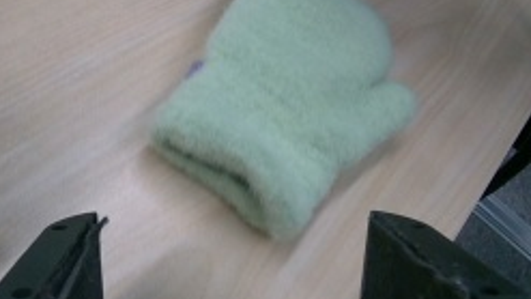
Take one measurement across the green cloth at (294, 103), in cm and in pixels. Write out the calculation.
Physical size ≈ 6.9 cm
Opposite edges: (212, 39), (363, 157)
Apparent size = √((363 - 212)² + (157 - 39)²) = 192 px
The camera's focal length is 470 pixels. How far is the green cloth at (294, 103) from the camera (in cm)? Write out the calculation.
Distance = focal length × physical size / apparent size = 470 × 6.9 / 192 = 16.9 cm
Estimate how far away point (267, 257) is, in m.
0.153
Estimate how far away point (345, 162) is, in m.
0.163
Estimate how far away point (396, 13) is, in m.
0.244
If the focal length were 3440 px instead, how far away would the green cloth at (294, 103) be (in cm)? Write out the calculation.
Distance = focal length × physical size / apparent size = 3440 × 6.9 / 192 = 123.6 cm
